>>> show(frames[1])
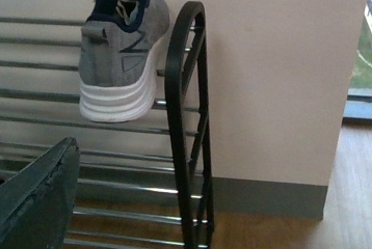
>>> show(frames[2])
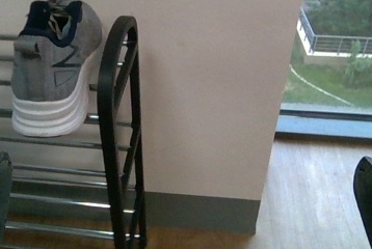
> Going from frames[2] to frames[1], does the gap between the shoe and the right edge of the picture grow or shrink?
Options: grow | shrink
shrink
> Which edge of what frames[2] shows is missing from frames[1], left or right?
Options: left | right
right
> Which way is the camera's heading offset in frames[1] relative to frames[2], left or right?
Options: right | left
left
